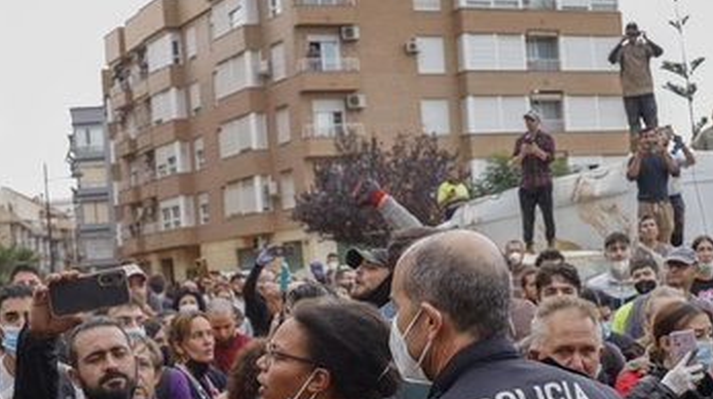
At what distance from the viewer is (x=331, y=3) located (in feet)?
149

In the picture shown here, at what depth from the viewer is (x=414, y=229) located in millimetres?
4927

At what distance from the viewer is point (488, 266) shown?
8.44 ft

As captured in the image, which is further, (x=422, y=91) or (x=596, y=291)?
(x=422, y=91)

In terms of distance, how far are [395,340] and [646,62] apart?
45.3 ft

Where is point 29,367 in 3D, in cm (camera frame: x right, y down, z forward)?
(-122, 63, 395)

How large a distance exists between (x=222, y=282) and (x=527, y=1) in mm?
34616

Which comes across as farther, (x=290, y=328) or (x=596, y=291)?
(x=596, y=291)

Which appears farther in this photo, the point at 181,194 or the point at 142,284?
the point at 181,194

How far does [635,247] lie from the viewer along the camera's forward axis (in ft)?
35.3

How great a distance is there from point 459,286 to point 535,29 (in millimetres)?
45735

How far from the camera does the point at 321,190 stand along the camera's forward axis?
3572 centimetres

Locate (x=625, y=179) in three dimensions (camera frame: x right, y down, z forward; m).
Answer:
(4.33, -0.31, 16.82)

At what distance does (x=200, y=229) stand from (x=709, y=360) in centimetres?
4899

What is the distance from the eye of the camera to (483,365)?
97.2 inches

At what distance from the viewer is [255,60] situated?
47.2 m

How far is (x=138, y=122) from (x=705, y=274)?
167 ft

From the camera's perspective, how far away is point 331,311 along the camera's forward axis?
332 centimetres

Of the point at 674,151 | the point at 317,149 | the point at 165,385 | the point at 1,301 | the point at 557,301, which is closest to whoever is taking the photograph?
the point at 557,301

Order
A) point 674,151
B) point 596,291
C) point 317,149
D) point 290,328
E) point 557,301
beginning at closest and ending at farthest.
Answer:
point 290,328, point 557,301, point 596,291, point 674,151, point 317,149

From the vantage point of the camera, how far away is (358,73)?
149 feet

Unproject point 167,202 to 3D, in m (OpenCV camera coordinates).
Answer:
(-9.69, 0.19, 54.52)

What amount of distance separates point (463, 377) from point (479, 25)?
44977 millimetres
